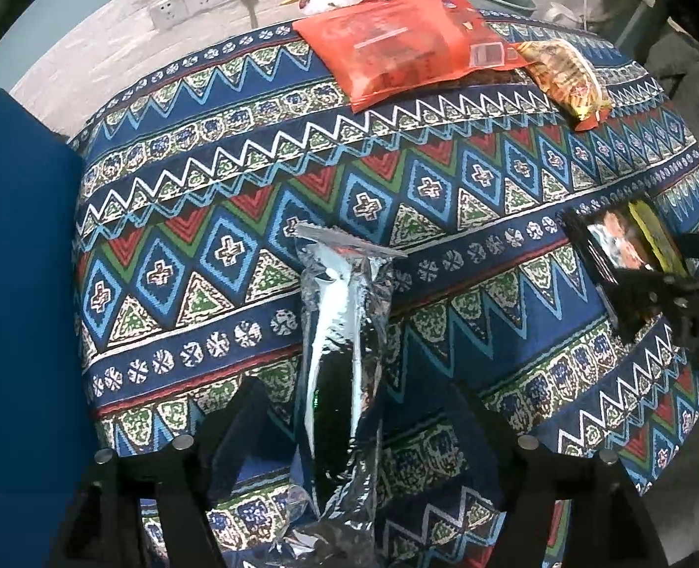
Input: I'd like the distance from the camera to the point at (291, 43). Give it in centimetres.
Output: Roughly 16.4 cm.
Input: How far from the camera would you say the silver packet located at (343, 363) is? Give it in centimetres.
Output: Roughly 9.8 cm.
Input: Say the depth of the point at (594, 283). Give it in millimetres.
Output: Roughly 134 mm.
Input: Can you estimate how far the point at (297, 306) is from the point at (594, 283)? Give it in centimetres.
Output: Roughly 16.5 cm.
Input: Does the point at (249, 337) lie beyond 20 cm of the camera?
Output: No.
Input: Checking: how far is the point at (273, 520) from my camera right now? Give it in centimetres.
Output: Roughly 9.6 cm.
